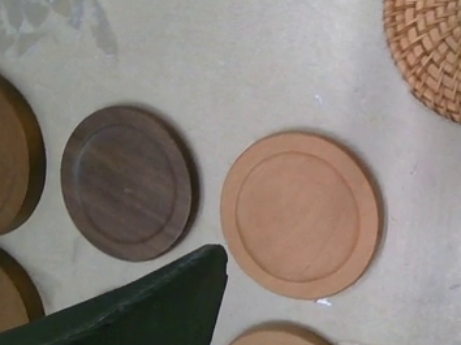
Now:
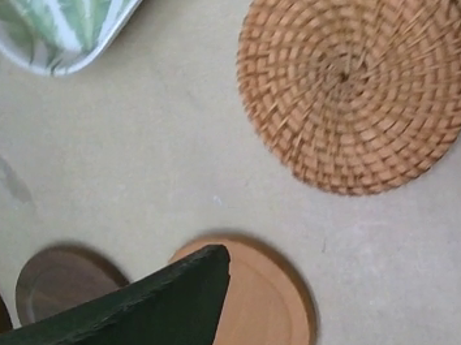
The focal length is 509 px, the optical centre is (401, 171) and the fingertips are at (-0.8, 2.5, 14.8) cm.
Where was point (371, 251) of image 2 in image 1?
out of view
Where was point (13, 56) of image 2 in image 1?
out of view
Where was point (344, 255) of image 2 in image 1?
[432, 181]
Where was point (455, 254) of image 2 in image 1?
out of view
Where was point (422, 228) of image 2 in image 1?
out of view
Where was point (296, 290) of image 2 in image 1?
[374, 204]
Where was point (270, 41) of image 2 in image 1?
out of view
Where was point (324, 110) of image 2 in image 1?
out of view
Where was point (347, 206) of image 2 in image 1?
[452, 133]
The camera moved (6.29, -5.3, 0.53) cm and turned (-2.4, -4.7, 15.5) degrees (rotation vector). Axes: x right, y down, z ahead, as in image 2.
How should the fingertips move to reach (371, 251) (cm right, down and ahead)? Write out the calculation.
Match in image 1: out of view, so can't triangulate
Depth ≈ 24.1 cm
Right of the camera = (x - centre x) * depth / focal length = (371 - 401) * 24.1 / 509 = -1.4 cm
Down from the camera = (y - centre y) * depth / focal length = (251 - 171) * 24.1 / 509 = 3.8 cm
Offset = (right, down, depth) - fingertips = (-1.4, 3.8, 24.1) - (-0.8, 2.5, 14.8) = (-0.6, 1.3, 9.3) cm
Is that point where the fingertips would close? no
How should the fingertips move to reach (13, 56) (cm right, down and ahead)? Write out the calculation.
Match in image 1: out of view, so can't triangulate
Depth ≈ 24.3 cm
Right of the camera ≈ -18.8 cm
Down from the camera ≈ -5.5 cm
Offset = (right, down, depth) - fingertips = (-18.8, -5.5, 24.3) - (-0.8, 2.5, 14.8) = (-18.0, -8.0, 9.5) cm
Is that point where the fingertips would close? no
